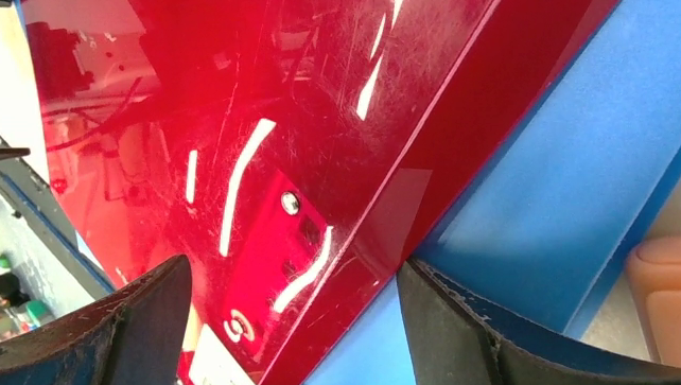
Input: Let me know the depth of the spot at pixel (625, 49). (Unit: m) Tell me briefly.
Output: Depth: 0.088 m.
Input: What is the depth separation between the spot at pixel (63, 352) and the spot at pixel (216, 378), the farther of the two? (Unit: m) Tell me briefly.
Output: Close to 0.174 m.
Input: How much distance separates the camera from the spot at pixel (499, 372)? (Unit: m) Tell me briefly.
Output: About 0.078 m.
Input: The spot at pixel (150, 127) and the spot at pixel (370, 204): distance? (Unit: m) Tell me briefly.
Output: ~0.118 m
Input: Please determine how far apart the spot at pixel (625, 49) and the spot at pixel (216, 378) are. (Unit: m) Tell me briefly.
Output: Somewhere around 0.233 m.
